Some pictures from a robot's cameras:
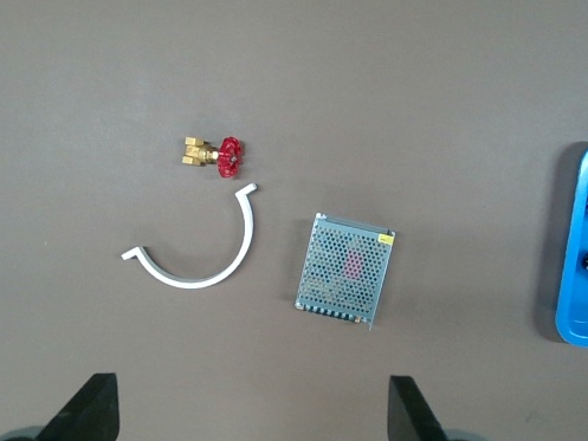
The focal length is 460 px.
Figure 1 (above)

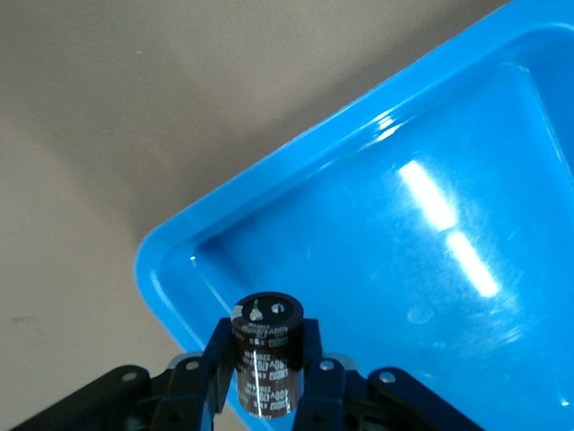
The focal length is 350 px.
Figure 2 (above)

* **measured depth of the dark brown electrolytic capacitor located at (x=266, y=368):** 133 mm.
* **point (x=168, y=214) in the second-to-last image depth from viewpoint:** 612 mm.
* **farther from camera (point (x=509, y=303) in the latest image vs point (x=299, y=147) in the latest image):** Point (x=509, y=303) in the latest image.
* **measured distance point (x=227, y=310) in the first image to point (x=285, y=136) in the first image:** 246 mm.
